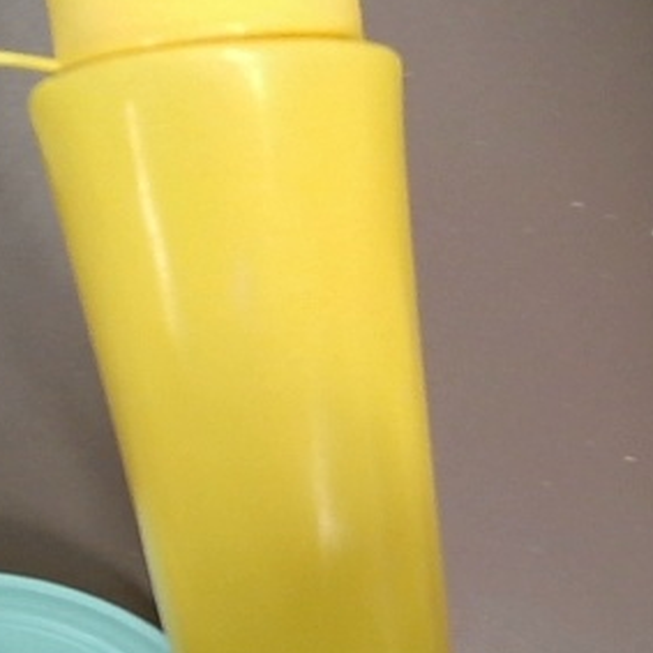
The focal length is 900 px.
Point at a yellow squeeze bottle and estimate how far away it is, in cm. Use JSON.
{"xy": [218, 109], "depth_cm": 8.2}
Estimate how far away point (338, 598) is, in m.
0.097
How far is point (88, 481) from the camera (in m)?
0.277
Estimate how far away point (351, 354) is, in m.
0.092
